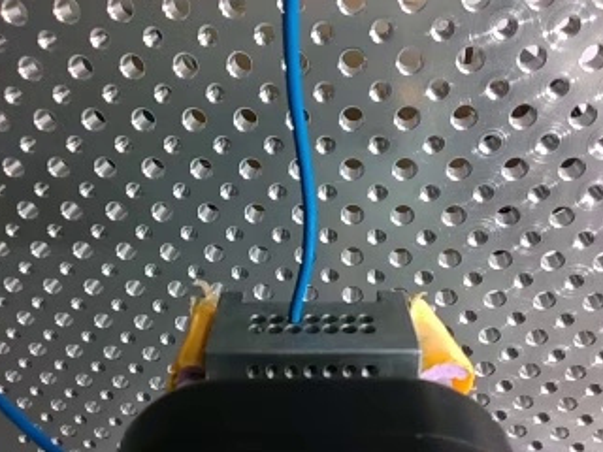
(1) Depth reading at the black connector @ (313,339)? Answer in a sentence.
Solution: The range from the camera to the black connector @ (313,339) is 11.0 cm.
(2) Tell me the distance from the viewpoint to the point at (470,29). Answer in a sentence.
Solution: In camera coordinates, the point at (470,29) has a depth of 19.2 cm.
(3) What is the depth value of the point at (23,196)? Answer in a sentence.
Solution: Measured from the camera, the point at (23,196) is 24.5 cm away.
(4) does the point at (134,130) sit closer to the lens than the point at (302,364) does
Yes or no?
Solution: No
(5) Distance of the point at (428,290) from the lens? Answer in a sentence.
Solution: Seen from the camera, the point at (428,290) lies at a depth of 24.5 cm.
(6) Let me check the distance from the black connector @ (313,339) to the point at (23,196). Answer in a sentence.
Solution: The actual distance between the black connector @ (313,339) and the point at (23,196) is close to 18.5 cm.
